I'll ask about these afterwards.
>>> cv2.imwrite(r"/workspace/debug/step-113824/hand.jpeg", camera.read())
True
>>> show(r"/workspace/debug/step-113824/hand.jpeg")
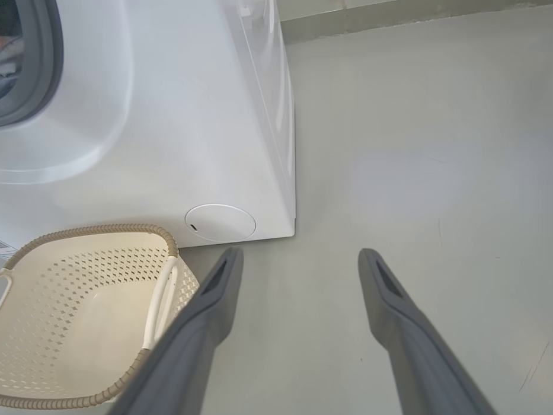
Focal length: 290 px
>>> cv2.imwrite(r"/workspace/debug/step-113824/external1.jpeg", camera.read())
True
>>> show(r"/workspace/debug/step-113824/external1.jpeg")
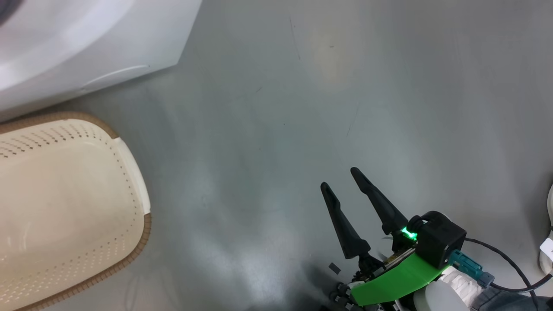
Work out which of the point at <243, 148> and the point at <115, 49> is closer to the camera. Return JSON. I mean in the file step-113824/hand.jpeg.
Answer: {"value": "point at <115, 49>"}
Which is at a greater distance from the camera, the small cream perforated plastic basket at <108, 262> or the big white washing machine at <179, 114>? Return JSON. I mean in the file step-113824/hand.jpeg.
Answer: {"value": "small cream perforated plastic basket"}
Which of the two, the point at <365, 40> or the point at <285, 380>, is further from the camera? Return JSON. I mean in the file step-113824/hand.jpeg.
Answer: {"value": "point at <365, 40>"}
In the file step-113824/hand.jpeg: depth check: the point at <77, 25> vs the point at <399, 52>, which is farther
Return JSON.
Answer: {"value": "point at <399, 52>"}
